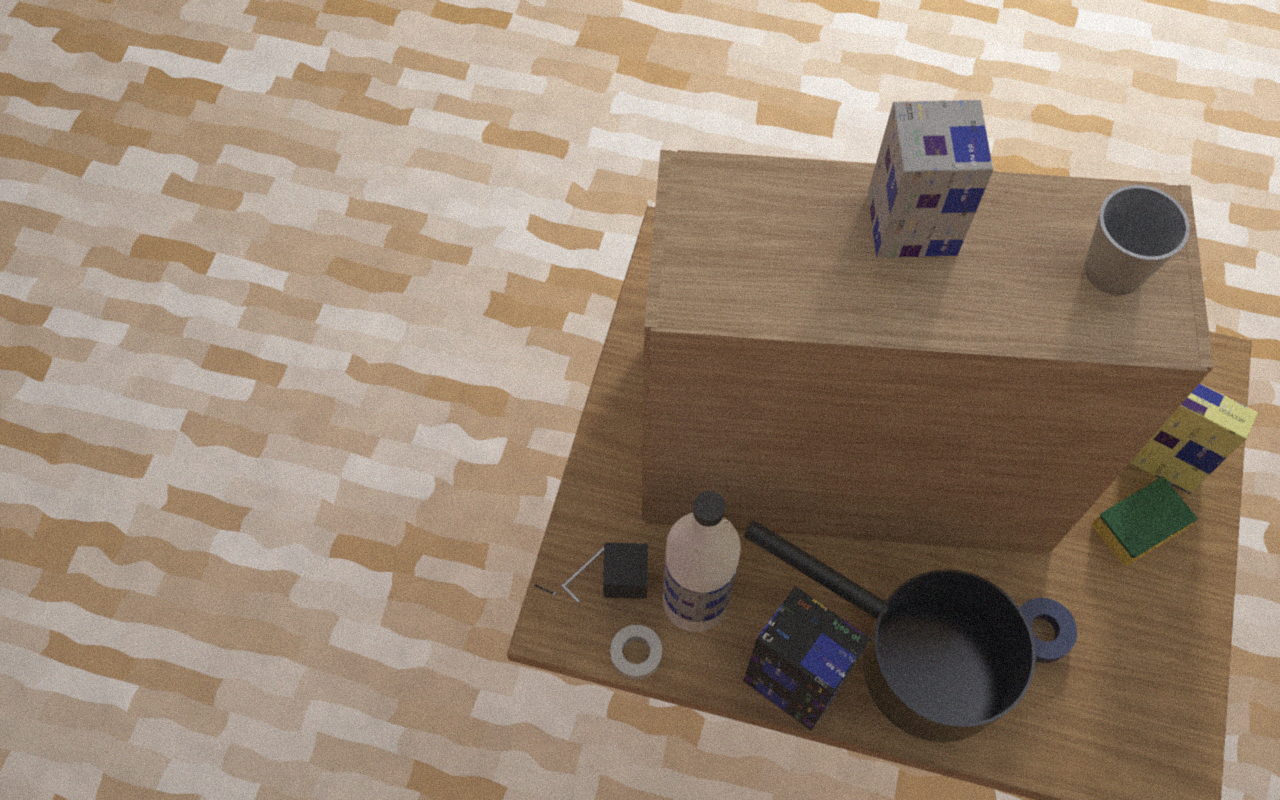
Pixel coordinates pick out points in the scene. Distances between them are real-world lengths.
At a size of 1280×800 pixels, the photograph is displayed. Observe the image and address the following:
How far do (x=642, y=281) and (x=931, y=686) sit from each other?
0.618 metres

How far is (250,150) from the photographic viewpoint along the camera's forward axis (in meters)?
2.565

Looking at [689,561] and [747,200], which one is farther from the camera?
[689,561]

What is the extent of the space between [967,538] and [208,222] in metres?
1.641

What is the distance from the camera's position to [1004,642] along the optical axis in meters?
1.459

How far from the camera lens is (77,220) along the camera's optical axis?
2.492m

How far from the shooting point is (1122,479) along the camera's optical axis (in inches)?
61.62

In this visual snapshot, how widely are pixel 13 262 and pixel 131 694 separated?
892 mm

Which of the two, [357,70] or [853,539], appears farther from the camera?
[357,70]

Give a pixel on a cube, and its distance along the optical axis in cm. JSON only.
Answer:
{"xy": [625, 570], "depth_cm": 146.1}

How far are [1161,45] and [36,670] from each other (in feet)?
8.017

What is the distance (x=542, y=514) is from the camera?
2.235 metres

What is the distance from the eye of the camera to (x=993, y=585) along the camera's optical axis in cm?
140.8

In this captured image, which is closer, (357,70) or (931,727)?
(931,727)

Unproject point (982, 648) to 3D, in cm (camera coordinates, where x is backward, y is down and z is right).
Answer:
(-147.0, 28.1, 38.8)

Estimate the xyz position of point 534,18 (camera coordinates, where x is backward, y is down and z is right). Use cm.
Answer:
(-271.5, -79.8, -22.1)

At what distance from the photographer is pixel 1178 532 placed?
4.972 feet

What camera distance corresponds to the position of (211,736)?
206.9cm
